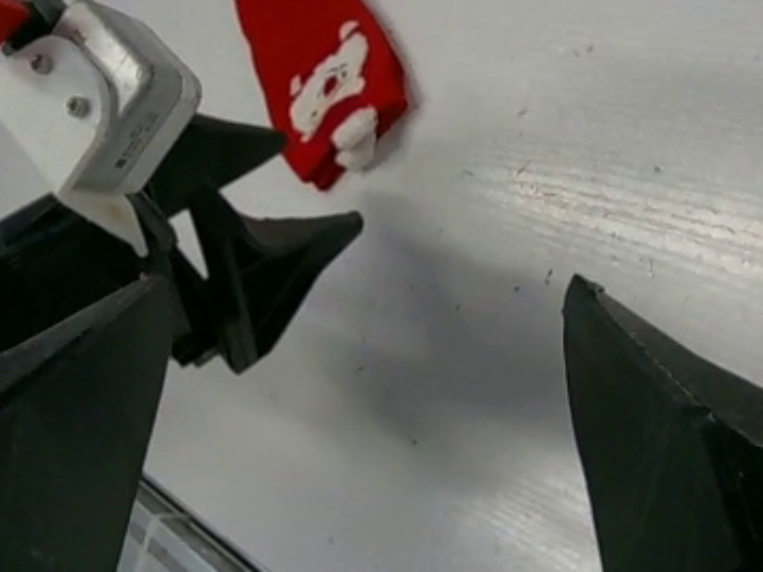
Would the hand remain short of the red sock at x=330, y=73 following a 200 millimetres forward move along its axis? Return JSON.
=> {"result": true}
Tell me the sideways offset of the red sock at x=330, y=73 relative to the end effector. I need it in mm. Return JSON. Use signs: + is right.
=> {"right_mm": -31}
